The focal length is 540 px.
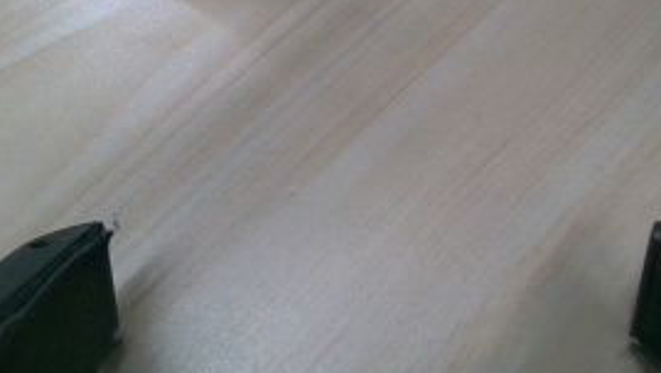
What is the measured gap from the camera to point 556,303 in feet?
0.335

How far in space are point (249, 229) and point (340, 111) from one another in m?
0.035

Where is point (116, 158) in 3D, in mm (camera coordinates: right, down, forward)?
(-47, -6, 115)

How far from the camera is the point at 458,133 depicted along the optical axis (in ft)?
0.395

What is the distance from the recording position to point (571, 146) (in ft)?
0.391

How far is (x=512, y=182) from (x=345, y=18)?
0.193 ft

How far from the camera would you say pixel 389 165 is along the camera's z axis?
116mm

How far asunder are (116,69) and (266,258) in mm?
61

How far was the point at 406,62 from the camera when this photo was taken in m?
0.130

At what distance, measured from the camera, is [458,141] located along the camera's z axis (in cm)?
11.9

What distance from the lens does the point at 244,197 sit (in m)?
0.111

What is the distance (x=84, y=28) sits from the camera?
13.4 centimetres

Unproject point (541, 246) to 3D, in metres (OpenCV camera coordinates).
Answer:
(0.042, 0.012, 0.107)

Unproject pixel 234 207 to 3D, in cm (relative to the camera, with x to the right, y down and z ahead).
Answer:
(-2.0, 0.4, 11.0)

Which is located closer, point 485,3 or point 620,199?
point 620,199

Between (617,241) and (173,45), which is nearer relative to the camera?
(617,241)

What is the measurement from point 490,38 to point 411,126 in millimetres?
35

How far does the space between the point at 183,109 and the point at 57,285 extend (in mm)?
62

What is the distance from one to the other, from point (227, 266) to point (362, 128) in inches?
1.69

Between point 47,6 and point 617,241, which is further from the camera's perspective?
point 47,6

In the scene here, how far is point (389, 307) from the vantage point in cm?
10.1
